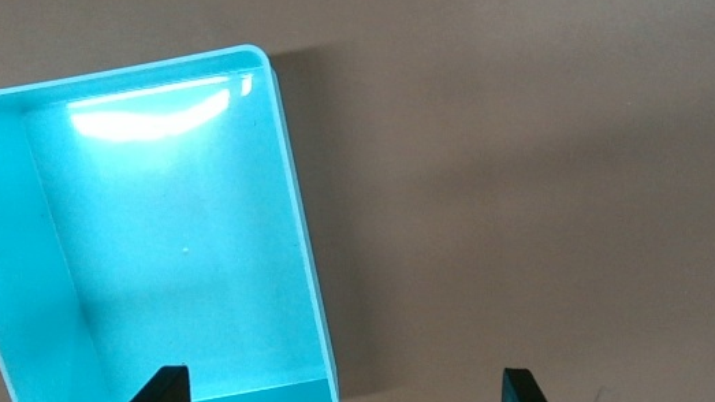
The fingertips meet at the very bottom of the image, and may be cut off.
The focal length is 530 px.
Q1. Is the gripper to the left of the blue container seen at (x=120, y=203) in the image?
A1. No.

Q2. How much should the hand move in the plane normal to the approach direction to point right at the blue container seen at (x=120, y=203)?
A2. Left: 21.8 cm and up: 3.2 cm.

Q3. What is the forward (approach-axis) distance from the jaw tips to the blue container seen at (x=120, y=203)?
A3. 30.6 cm.

